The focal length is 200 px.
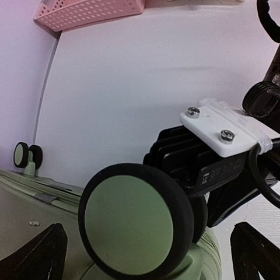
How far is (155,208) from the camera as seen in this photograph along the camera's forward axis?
78 mm

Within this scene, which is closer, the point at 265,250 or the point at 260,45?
the point at 265,250

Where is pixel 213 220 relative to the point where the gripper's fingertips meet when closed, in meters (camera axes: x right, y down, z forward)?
(0.062, 0.023, 0.069)

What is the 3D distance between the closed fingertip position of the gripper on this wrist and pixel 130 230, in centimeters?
1.7

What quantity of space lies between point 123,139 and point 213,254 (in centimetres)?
23.8

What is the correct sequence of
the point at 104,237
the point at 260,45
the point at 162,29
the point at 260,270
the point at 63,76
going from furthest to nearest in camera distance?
the point at 63,76 → the point at 162,29 → the point at 260,45 → the point at 104,237 → the point at 260,270

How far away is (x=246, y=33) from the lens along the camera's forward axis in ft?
0.955

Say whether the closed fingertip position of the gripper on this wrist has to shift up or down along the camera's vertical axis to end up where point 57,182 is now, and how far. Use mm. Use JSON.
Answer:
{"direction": "down", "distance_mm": 35}

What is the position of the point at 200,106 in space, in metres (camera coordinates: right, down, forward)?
(0.036, -0.020, 0.114)

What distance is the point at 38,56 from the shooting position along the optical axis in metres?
0.437

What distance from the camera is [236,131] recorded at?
0.094 meters

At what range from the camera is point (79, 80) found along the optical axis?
0.402 meters

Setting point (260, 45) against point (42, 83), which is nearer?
point (260, 45)

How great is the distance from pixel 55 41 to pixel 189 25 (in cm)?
37.0

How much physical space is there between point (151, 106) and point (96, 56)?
181 millimetres

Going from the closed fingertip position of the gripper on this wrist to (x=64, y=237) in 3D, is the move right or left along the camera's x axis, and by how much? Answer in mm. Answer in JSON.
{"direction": "left", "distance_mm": 45}

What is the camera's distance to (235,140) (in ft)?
0.290

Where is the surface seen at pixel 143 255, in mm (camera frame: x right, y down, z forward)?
(1, 51, 79)

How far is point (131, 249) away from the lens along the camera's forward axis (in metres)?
0.082

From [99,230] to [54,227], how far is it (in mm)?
23

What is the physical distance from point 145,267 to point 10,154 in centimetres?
42.3

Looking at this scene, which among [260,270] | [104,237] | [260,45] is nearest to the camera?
[260,270]

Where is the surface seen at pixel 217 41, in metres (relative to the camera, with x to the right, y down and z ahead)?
(0.138, -0.178, 0.309)

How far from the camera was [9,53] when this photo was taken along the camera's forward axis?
1.159 feet

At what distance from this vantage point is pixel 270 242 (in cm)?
6.6

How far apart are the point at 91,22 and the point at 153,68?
225 millimetres

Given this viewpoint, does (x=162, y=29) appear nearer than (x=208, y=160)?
No
